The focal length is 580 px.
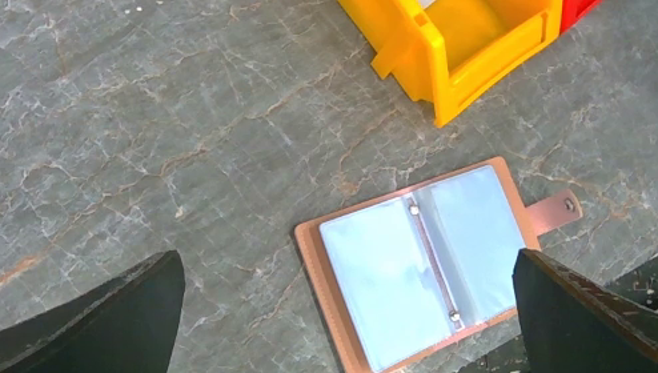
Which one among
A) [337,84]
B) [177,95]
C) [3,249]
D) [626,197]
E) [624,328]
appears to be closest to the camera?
[624,328]

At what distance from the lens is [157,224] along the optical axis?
1.123 feet

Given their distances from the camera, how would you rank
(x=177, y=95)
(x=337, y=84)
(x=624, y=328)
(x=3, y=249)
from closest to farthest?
1. (x=624, y=328)
2. (x=3, y=249)
3. (x=177, y=95)
4. (x=337, y=84)

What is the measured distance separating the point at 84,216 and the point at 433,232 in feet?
0.689

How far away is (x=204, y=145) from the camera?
1.176 feet

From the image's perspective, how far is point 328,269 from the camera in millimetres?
354

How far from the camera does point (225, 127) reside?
1.194 ft

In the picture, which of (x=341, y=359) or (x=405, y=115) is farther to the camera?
(x=405, y=115)

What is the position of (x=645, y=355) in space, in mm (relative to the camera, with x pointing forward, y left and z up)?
(82, -46, -25)

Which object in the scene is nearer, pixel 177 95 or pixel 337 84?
pixel 177 95

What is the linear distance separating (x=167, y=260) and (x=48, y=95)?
0.819 feet

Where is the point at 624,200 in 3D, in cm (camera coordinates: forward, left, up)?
(42.2, -22.2, -1.1)

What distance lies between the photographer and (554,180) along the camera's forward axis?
0.412 meters

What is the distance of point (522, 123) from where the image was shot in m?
0.415

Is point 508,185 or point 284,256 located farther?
point 508,185

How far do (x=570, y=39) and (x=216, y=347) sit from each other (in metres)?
0.344

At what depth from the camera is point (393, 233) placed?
1.191 feet

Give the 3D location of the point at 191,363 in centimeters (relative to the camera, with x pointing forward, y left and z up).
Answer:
(33.1, 7.8, -10.1)

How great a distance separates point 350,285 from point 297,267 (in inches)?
1.38

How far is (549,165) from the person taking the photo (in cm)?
41.3

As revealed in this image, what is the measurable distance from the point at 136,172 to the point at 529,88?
0.922ft

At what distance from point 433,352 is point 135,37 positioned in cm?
27.0

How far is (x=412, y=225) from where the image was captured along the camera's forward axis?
1.205 feet
